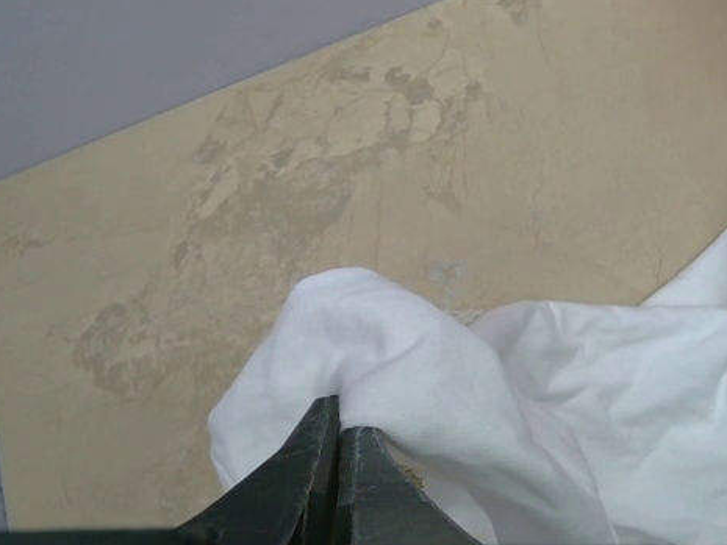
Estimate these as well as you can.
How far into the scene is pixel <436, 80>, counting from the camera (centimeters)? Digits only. 52.7
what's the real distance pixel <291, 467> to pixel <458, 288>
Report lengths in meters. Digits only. 0.356
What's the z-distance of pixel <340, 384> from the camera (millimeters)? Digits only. 143
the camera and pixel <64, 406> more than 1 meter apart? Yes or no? no
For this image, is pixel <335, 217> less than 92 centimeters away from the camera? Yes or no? yes
